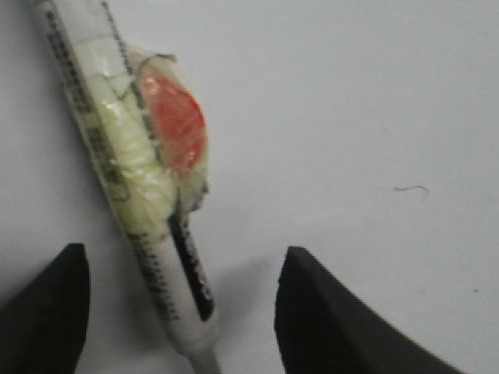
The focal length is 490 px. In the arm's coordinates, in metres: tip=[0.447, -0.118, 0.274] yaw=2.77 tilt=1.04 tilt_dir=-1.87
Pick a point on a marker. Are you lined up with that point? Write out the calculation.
Marker: at (140, 122)
Spot straight below the gripper: (183, 280)
Gap right in the picture ~ -0.006 m
Gap up in the picture ~ 0.022 m
Picture right, in the arm's axes = (cos(yaw), sin(yaw)) = (cos(2.77), sin(2.77)) = (-0.932, 0.363)
Picture up, in the arm's axes = (-sin(yaw), cos(yaw)) = (-0.363, -0.932)
Move = gap right * picture right + gap up * picture up = -0.006 * (-0.932, 0.363) + 0.022 * (-0.363, -0.932) = (-0.002, -0.023) m
New position = tip + move = (0.447, -0.118) + (-0.002, -0.023) = (0.445, -0.141) m
Length of the move = sqrt((-0.002)**2 + (-0.023)**2) = 0.023 m
Lined up (within 0.02 m)? 0.023 >= 0.02, so no
